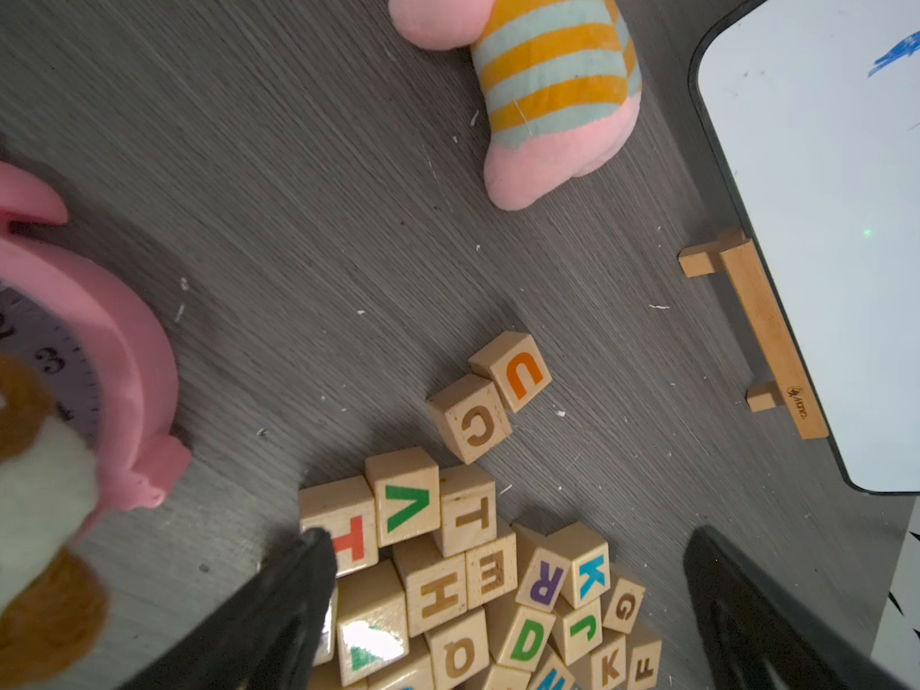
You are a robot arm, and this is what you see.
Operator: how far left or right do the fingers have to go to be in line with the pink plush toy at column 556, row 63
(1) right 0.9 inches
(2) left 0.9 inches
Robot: 1
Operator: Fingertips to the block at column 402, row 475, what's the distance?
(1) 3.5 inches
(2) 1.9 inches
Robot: 1
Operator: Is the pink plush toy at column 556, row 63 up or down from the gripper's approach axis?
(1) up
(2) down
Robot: 1
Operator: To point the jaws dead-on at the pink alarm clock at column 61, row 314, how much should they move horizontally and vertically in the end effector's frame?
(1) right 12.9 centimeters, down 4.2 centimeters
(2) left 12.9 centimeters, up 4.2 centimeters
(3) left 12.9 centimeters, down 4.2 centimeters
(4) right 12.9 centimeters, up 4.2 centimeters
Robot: 2
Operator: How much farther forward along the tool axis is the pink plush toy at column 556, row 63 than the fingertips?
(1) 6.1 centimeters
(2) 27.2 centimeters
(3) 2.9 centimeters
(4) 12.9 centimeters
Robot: 4
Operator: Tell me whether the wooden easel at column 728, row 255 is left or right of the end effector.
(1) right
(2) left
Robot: 1
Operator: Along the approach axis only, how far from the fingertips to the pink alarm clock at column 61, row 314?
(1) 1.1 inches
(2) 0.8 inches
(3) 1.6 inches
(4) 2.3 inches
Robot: 3
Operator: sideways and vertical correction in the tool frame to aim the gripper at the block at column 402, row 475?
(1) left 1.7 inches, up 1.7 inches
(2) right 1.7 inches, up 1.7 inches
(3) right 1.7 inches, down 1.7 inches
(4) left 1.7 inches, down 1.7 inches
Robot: 4
